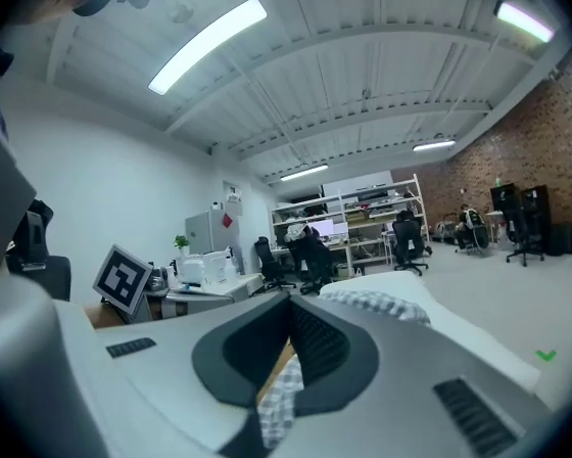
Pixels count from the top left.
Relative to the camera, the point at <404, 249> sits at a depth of 2203 mm.
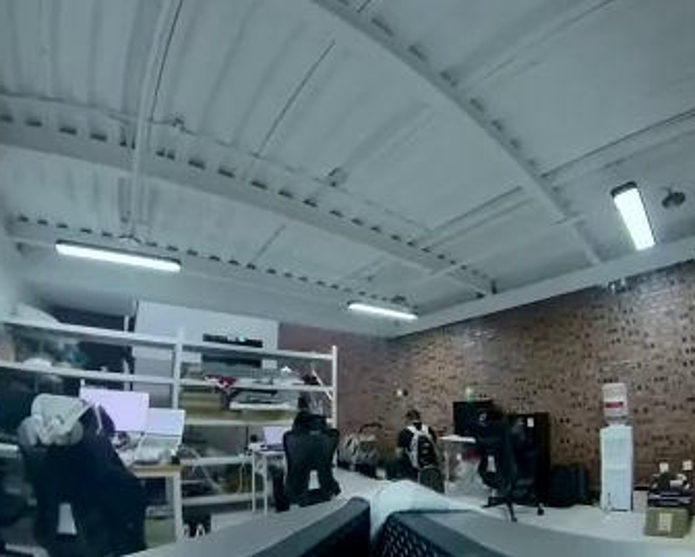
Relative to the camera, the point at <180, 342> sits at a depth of 2986 mm.
